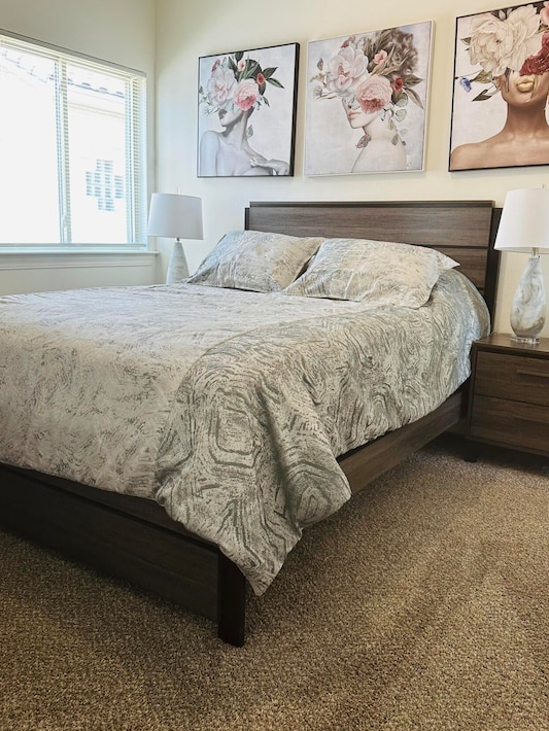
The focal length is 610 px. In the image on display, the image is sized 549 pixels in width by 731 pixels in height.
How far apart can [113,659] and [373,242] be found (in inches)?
87.9

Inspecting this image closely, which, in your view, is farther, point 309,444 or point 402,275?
point 402,275

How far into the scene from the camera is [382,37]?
3.24 meters

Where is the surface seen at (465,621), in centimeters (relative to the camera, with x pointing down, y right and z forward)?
(68, 51, 164)

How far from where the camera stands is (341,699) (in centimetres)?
135

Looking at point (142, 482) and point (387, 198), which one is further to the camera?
point (387, 198)

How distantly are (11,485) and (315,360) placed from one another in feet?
3.46

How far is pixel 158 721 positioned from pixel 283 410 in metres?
0.72

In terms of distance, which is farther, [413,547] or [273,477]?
[413,547]

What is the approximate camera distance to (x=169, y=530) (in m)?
1.57

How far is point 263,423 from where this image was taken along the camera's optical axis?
1498 mm

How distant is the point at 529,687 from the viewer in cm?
140

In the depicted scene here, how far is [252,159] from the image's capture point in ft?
12.5

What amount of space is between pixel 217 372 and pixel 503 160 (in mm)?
2213

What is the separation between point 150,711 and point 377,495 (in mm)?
1342

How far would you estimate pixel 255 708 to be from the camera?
1331mm

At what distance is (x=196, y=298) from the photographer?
8.95ft

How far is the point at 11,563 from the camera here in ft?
6.10

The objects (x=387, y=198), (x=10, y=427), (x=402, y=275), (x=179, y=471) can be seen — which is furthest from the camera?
(x=387, y=198)

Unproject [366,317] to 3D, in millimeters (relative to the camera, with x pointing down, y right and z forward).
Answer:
(-175, 334, 2208)

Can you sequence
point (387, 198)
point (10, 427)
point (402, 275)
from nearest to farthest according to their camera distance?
point (10, 427)
point (402, 275)
point (387, 198)

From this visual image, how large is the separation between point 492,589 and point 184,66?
12.2 ft

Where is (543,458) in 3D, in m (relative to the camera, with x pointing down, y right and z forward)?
(0.42, 1.22, 2.77)
